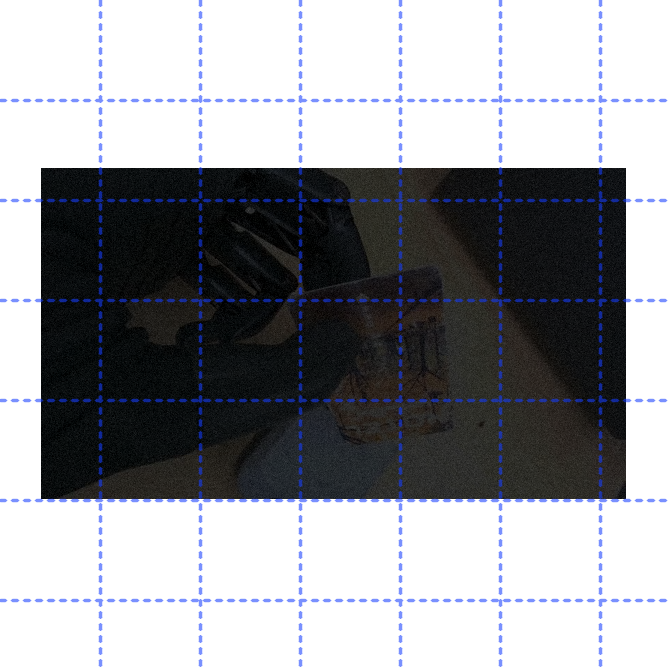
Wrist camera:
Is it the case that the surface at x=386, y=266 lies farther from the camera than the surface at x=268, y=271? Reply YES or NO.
YES
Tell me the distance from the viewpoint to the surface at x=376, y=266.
237 mm
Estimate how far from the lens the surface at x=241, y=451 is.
214 mm
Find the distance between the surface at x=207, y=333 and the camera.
151 mm
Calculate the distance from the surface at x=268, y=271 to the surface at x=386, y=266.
115 mm
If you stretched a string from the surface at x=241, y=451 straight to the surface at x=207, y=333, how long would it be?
106 mm
